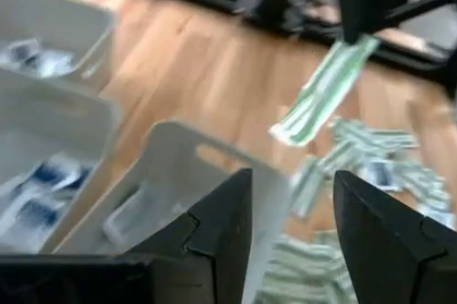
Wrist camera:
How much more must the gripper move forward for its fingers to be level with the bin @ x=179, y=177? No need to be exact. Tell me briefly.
About 9 inches, forward only.
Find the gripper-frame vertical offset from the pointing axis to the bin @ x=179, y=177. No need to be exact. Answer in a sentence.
It's 4 inches down.
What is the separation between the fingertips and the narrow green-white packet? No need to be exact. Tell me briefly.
Roughly 3 inches.
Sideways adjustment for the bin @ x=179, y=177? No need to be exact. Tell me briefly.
4 inches left.
